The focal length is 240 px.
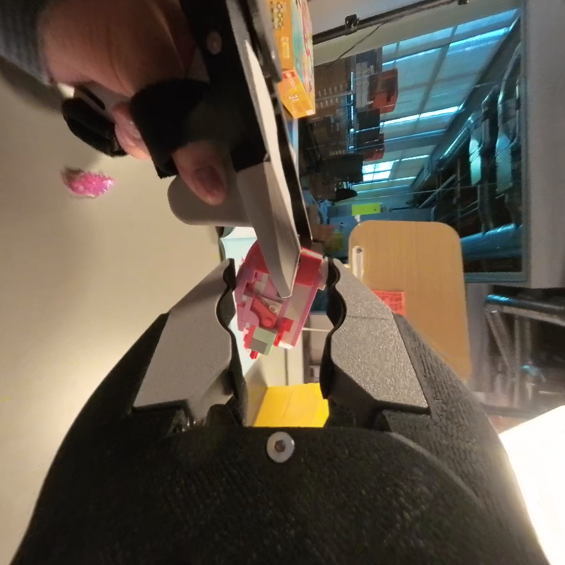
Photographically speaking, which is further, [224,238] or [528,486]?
[528,486]

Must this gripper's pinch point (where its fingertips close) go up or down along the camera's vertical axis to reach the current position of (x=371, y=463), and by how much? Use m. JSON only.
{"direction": "down", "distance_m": 0.050}

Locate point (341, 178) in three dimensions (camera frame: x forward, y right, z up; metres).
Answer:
(3.827, 0.948, 1.680)

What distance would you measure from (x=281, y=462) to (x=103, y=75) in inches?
6.12

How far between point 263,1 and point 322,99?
3.99 metres

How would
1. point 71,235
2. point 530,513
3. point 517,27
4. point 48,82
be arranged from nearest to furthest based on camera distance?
1. point 48,82
2. point 71,235
3. point 530,513
4. point 517,27

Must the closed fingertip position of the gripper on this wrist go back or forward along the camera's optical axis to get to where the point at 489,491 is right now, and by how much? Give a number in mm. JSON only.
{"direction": "back", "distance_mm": 106}

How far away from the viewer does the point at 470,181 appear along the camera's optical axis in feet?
13.70

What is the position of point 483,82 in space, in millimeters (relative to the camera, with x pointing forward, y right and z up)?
(3724, 3164, 3141)

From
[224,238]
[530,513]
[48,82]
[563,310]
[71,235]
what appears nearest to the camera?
[48,82]

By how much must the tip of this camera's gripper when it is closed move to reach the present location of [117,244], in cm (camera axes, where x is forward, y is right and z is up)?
(1.5, -11.7, 1.3)

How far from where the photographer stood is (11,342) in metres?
0.12

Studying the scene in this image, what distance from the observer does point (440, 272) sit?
19.74 inches

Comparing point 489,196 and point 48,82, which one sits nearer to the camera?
point 48,82

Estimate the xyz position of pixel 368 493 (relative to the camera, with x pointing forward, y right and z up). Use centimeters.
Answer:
(4.4, 1.6, -3.9)

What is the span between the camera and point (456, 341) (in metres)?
0.48

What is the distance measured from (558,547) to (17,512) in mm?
910

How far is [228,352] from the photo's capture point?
0.250 feet

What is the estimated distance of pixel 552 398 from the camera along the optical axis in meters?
2.53

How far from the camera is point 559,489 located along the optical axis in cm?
52.6

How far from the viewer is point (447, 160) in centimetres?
484.6

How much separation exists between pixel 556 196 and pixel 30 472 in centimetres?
349.8

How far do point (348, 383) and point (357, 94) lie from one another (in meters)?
4.12

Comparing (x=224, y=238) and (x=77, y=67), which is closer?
(x=77, y=67)

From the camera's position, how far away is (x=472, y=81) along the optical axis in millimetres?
3882

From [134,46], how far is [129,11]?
0.01 m

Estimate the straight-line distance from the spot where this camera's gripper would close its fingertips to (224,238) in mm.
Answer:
165
